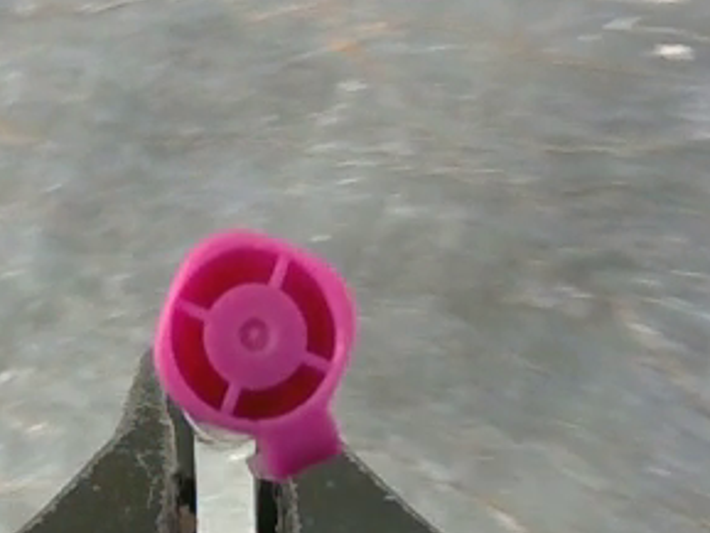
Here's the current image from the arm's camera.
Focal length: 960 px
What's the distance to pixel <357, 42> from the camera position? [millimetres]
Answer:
roughly 425 millimetres
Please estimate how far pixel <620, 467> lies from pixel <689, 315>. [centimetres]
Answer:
roughly 6.0 centimetres
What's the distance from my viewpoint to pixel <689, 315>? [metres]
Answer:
roughly 0.358 metres
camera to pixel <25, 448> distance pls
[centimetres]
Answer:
roughly 42.5 centimetres
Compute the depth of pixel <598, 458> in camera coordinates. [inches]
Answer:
roughly 14.0 inches
